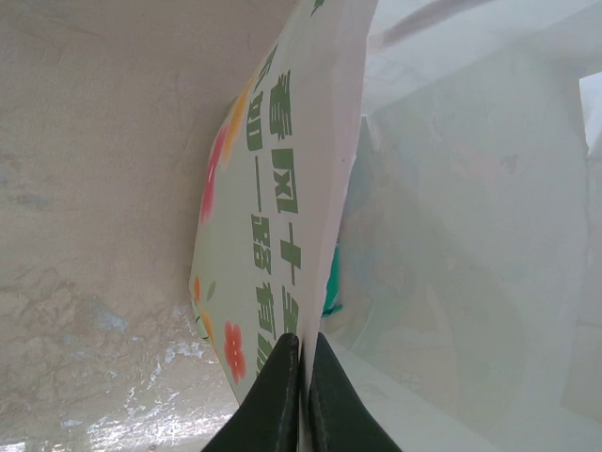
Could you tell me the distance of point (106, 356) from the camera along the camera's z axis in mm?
275

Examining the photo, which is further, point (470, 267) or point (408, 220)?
point (408, 220)

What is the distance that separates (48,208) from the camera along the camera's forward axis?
0.861ft

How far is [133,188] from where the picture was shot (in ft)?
0.939

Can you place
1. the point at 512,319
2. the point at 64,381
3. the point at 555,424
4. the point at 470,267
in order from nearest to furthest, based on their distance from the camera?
the point at 555,424 < the point at 512,319 < the point at 470,267 < the point at 64,381

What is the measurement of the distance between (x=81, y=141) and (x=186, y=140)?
0.077 meters

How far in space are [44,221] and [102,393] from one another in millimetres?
134

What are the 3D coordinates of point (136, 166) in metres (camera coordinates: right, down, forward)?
(-0.126, -0.045, 0.287)

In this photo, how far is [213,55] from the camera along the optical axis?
31.5 cm

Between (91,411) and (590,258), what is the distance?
33.1 cm

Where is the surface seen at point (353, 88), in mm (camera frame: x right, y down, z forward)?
(12, -29, 78)

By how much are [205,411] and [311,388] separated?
27.8 centimetres

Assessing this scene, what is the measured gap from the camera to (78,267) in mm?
269

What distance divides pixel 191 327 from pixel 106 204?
0.118m

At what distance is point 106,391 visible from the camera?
0.901 feet

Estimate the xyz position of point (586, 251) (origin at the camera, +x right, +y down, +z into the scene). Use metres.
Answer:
(0.136, 0.013, 0.171)

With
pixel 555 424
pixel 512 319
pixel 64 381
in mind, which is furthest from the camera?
pixel 64 381

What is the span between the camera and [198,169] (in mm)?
307

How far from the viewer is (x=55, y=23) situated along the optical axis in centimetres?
26.7

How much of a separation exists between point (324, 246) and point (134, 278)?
0.245 m

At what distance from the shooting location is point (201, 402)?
0.303 meters

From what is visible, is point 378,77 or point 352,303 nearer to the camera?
point 378,77

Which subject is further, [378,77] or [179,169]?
[179,169]
